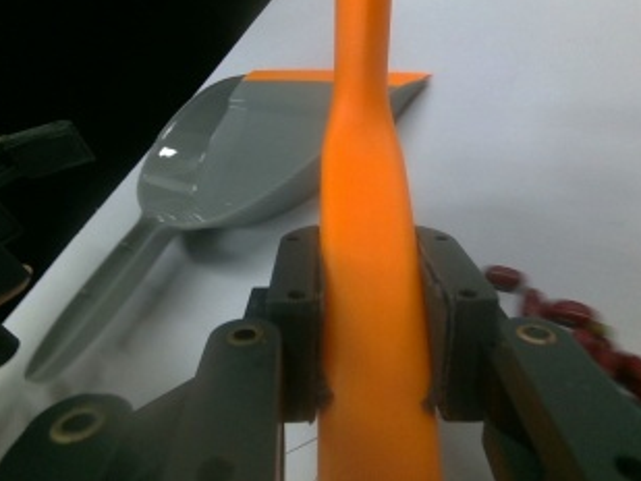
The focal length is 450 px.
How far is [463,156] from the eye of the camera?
0.675 feet

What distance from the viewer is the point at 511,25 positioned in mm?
235

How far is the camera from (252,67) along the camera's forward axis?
38.4cm

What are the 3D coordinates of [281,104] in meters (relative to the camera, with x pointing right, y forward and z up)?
(-0.027, 0.313, 0.095)

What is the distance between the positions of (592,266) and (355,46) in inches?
4.46

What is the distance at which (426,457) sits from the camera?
7.4 centimetres

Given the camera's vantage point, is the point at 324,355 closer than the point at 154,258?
Yes

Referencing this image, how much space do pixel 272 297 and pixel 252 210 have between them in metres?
0.162

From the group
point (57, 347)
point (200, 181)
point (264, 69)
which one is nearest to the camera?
point (57, 347)

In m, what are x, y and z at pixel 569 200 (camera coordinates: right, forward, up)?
(0.093, 0.167, 0.015)

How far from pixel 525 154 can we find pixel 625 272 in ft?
0.215

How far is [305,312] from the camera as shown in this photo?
0.073 m

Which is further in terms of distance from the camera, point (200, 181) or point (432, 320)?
point (200, 181)

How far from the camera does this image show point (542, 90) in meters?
0.201

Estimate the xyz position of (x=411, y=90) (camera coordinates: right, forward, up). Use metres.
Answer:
(0.049, 0.240, 0.081)

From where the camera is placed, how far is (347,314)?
0.082 meters

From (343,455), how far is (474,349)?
0.028 meters

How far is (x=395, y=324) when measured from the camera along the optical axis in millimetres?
81

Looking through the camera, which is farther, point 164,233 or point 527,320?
point 164,233

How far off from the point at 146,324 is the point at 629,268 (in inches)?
9.54

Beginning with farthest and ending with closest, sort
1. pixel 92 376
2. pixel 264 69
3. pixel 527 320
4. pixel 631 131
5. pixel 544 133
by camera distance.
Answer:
1. pixel 264 69
2. pixel 92 376
3. pixel 544 133
4. pixel 631 131
5. pixel 527 320

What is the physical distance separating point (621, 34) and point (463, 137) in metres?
0.079

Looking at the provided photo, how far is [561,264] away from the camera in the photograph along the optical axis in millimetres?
156
